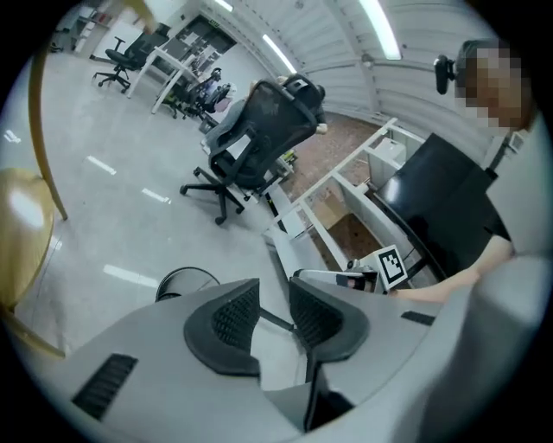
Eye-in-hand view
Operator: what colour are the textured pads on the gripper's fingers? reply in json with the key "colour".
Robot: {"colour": "black"}
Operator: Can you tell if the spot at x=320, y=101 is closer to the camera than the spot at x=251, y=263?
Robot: Yes.
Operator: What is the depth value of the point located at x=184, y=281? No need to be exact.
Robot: About 538 millimeters.
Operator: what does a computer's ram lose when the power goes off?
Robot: the data stored in it
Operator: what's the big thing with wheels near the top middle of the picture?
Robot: that's an office chair with a mesh back.
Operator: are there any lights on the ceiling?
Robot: yes, there are long bright lights up on the ceiling.
